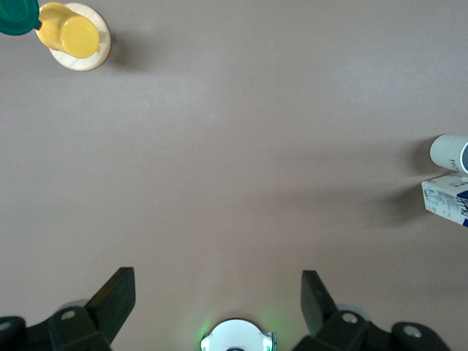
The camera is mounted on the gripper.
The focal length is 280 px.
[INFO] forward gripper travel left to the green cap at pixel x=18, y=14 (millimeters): 206
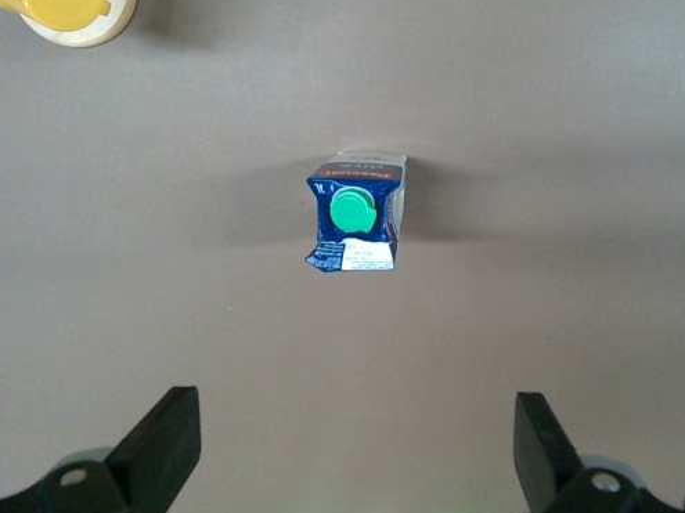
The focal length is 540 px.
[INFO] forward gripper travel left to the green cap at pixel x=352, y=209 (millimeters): 236
